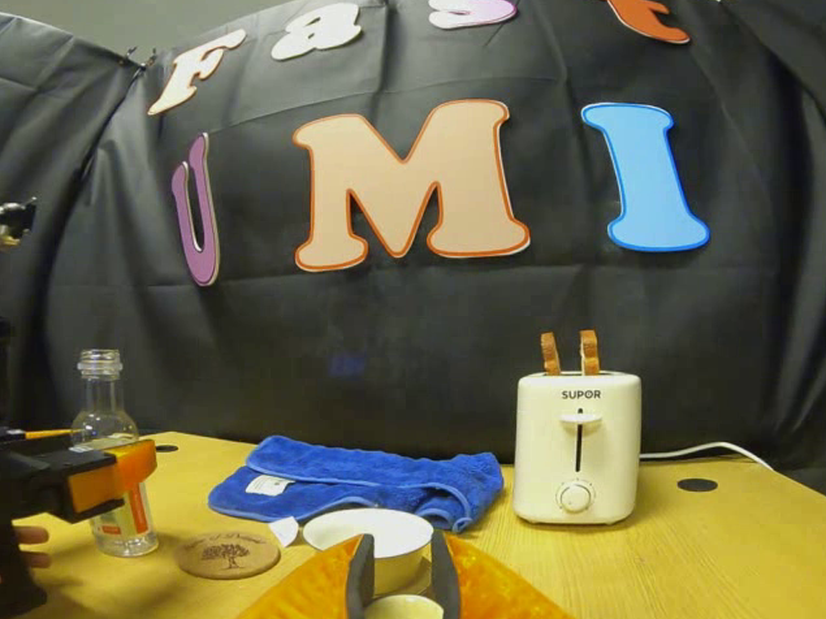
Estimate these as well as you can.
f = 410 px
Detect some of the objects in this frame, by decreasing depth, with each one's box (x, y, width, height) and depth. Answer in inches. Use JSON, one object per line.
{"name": "colorful letter cutout", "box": [172, 134, 48, 152], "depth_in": 29.9}
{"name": "colorful letter cutout", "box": [293, 99, 238, 173], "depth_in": 23.6}
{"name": "colorful letter cutout", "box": [581, 103, 128, 148], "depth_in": 20.3}
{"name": "blue towel", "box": [209, 436, 294, 97], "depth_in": 19.8}
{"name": "white toaster", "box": [511, 372, 130, 152], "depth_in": 14.4}
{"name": "round wooden coaster", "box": [176, 532, 104, 47], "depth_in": 12.2}

